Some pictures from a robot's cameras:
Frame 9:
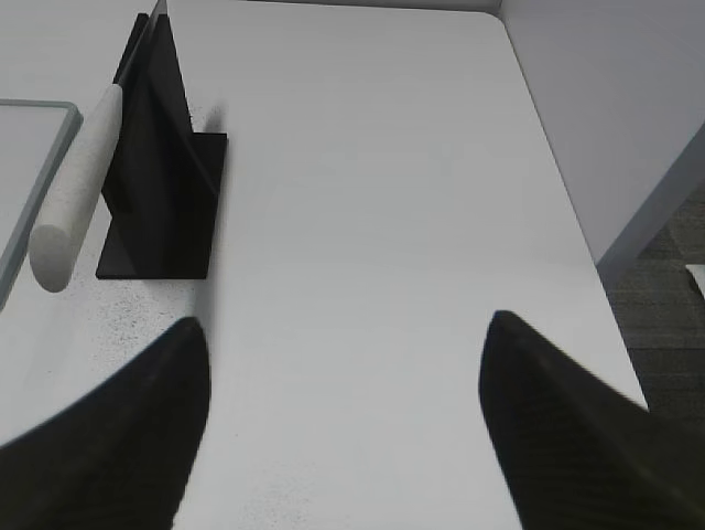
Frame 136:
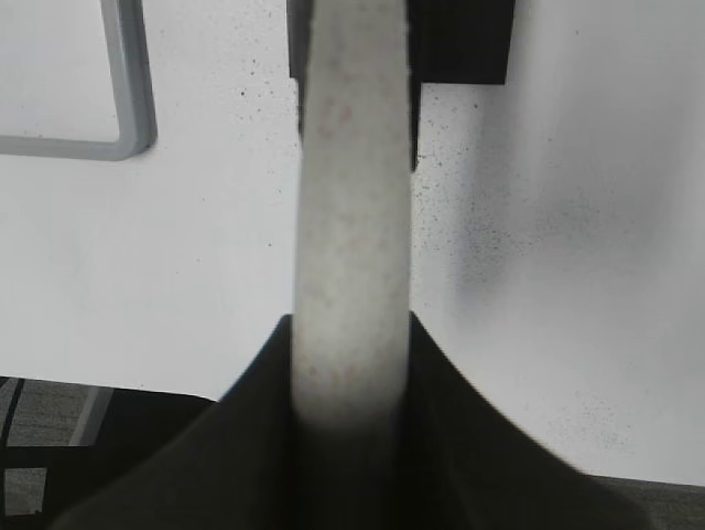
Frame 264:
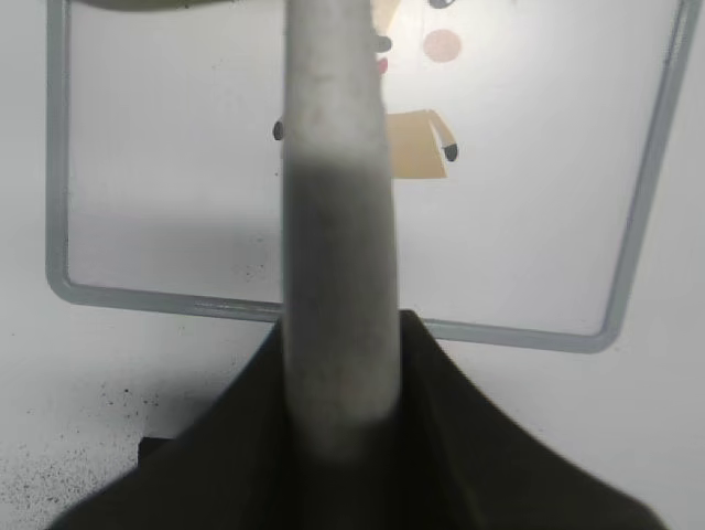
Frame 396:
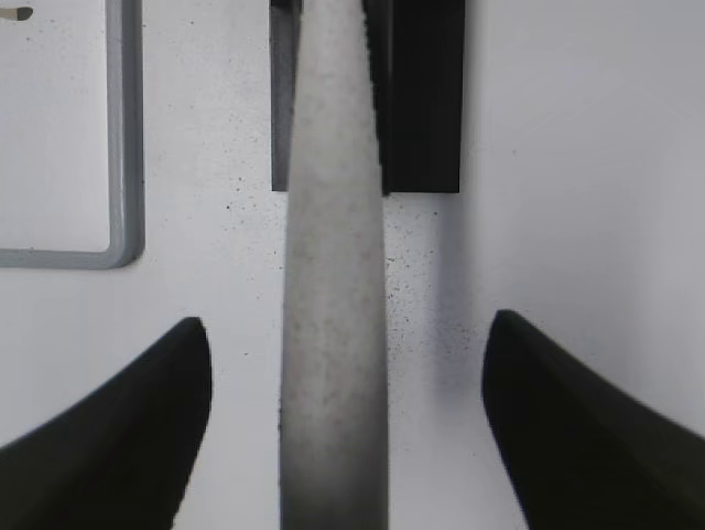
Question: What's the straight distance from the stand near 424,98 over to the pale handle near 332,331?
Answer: 14.8 cm

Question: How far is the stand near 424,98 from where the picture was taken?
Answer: 21.6 cm

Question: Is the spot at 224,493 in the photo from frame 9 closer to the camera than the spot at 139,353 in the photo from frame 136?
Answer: No

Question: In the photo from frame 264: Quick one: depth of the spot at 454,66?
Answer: 18.8 cm

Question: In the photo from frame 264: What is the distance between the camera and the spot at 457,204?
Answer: 20.0 cm

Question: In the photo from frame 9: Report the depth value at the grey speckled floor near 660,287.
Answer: 131.4 cm

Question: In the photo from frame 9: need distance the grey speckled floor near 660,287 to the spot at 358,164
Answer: 112.9 cm

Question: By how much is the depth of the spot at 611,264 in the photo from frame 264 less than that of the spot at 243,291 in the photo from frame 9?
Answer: 18.4 cm

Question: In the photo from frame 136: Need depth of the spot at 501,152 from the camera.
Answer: 20.4 cm

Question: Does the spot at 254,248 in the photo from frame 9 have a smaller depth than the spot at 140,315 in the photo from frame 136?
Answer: No

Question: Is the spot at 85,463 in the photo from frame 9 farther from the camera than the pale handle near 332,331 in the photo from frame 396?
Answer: No

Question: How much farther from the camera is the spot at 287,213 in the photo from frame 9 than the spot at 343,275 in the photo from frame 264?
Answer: 35.0 cm

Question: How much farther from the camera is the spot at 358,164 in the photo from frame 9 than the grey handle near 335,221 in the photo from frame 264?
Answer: 38.9 cm

